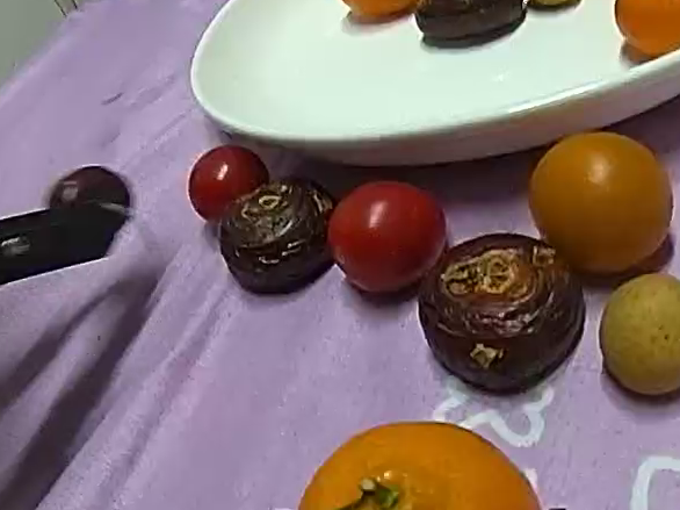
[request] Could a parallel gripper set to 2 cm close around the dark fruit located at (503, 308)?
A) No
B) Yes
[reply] A)
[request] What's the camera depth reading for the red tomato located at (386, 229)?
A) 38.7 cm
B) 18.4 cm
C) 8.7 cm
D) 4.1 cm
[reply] B)
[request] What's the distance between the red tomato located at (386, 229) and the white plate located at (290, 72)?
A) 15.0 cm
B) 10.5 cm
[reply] A)
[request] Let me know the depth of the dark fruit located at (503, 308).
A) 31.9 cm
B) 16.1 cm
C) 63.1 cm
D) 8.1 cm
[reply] B)
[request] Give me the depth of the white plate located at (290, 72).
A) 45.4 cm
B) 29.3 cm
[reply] B)
